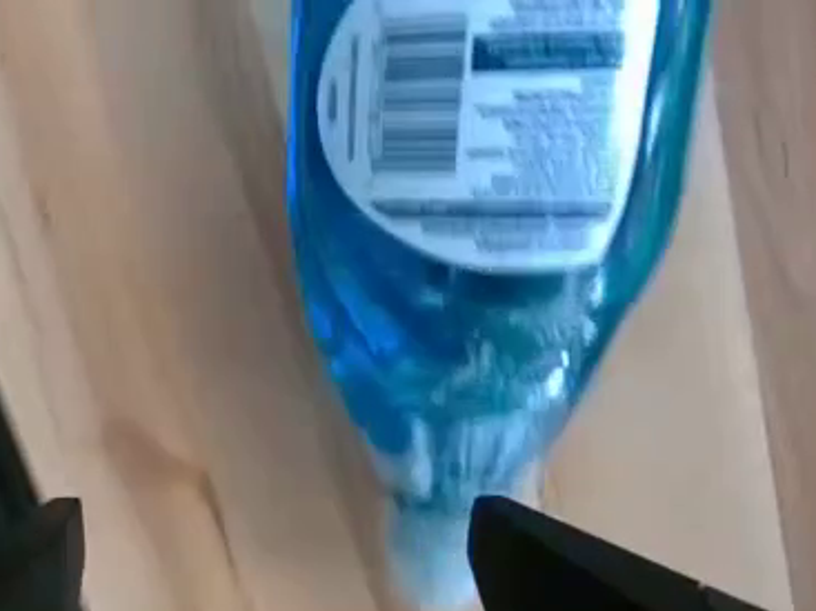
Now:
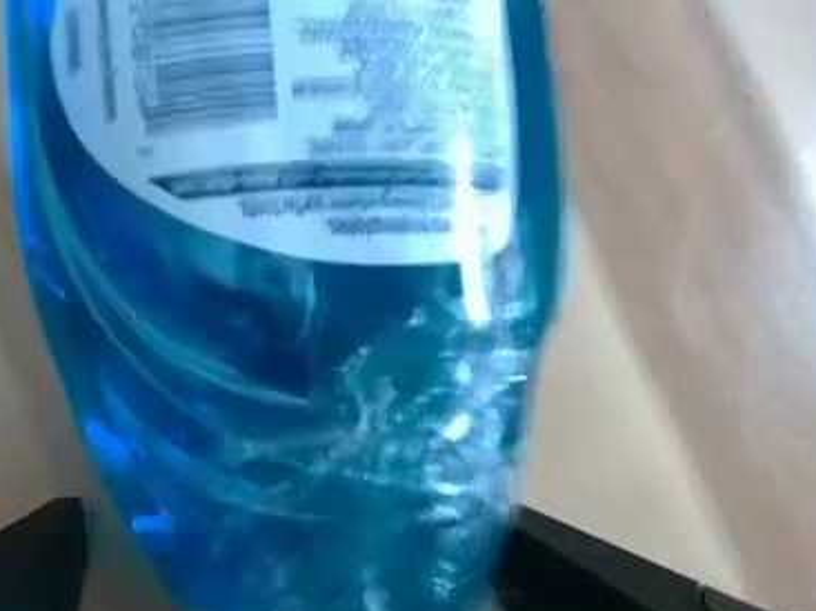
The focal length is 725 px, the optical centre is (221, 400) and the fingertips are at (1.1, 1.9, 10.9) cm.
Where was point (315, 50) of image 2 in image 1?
[486, 127]
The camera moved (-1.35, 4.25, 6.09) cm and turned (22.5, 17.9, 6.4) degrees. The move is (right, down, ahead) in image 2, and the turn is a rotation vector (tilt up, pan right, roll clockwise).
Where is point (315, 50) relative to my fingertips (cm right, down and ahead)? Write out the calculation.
Same point in image 1: (486, 127)
Lens distortion: small
With the camera's turn undone = (486, 127) rotated by (-22.5, -17.9, -6.4) degrees = (225, 419)
Parallax in y = 419 − 50 = 369 px
Pixels from centre = 419 − 400 = 19 px
Depth = (focal length × move down − pixels from centre × move ahead) ÷ parallax = (725 × 4.25 − 19 × 6.09) ÷ 369 = (3081.25 − 115.71) ÷ 369 = 2965.54 ÷ 369 = 8.0 cm
Right of the camera = (x − centre x) × depth ÷ focal length = (315 − 221) × 8.0 ÷ 725 = 1.0 cm
Down from the camera = (y − centre y) × depth ÷ focal length = (50 − 400) × 8.0 ÷ 725 = -3.9 cm
Offset = (right, down, depth) − fingertips = (1.0, -3.9, 8.0) − (1.1, 1.9, 10.9) = (-0.1, -5.8, -2.9) cm
Between the fingers? no
